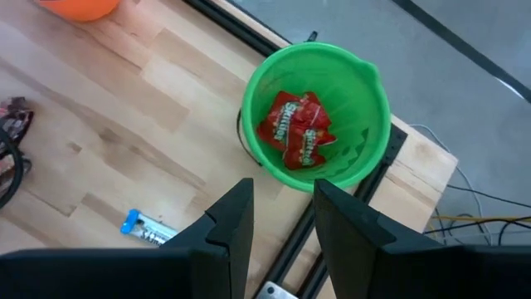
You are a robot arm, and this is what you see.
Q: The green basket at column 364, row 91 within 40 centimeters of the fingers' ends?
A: Yep
